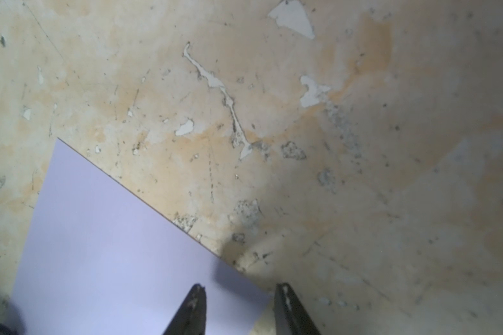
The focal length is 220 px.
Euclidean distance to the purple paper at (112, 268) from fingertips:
0.08 meters
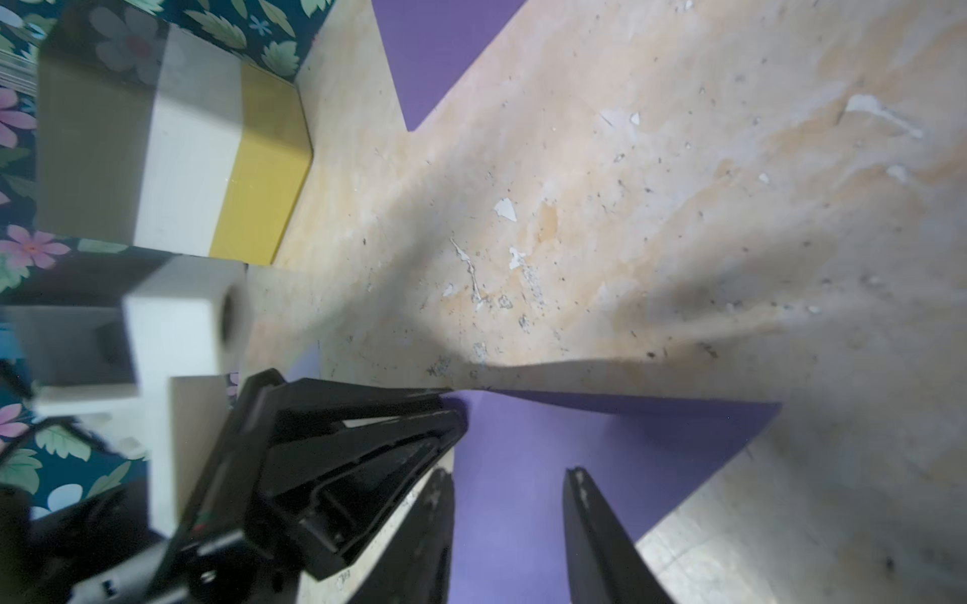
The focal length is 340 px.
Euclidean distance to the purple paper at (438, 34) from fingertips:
0.23 meters
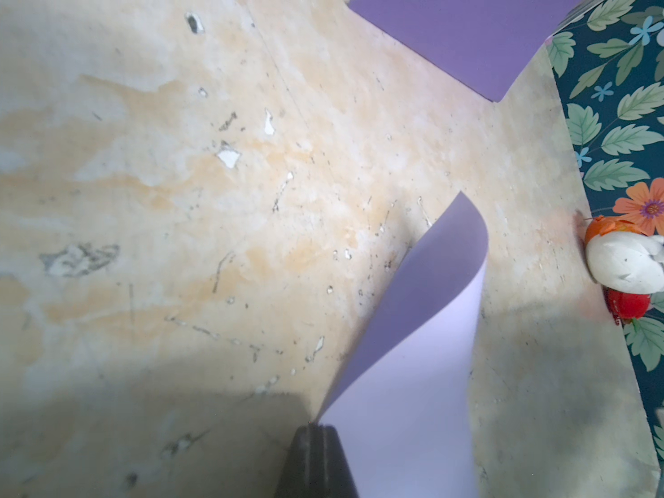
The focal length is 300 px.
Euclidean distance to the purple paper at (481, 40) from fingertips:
0.28 meters
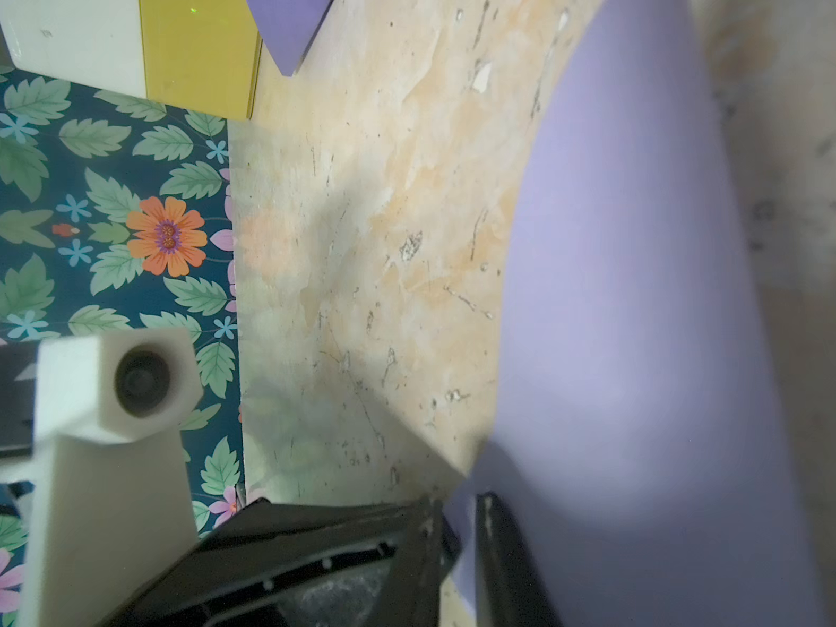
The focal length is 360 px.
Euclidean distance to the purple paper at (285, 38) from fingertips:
0.23 meters
